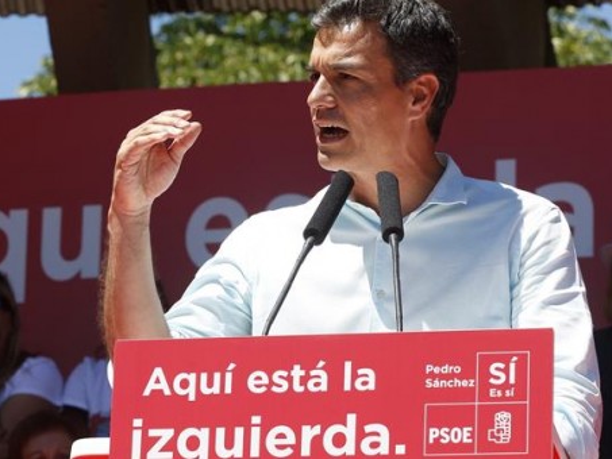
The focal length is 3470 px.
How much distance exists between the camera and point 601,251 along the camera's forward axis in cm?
1453

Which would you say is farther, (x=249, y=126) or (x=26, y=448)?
(x=249, y=126)

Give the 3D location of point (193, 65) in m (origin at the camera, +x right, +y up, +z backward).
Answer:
(-1.08, 1.58, -33.46)

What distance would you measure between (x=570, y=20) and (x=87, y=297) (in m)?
19.8

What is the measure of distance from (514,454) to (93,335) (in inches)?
450

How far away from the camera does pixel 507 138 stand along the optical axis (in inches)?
611

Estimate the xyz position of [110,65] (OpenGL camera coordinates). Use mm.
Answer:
(-964, 808, -17110)

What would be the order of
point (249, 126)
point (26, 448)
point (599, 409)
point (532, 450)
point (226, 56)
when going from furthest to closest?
point (226, 56) → point (249, 126) → point (26, 448) → point (599, 409) → point (532, 450)

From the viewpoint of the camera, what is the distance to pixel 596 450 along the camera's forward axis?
18.2 feet

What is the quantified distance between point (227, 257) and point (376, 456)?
1.84 meters

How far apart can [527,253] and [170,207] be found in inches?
396

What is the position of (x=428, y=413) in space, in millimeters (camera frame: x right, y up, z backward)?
(171, -256, -4818)

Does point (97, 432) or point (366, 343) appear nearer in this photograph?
point (366, 343)

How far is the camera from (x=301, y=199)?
15.8 m

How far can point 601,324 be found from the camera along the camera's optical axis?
14.5m

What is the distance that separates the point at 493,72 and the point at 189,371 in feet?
35.8

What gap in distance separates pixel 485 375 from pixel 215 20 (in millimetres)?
31411

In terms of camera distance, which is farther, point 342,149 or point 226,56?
point 226,56

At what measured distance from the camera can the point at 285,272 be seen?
251 inches

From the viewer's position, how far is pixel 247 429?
16.1 ft

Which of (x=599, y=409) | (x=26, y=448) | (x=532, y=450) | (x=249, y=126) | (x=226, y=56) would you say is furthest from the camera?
(x=226, y=56)

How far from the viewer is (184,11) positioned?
1784 centimetres

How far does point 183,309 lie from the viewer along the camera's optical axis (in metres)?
6.31
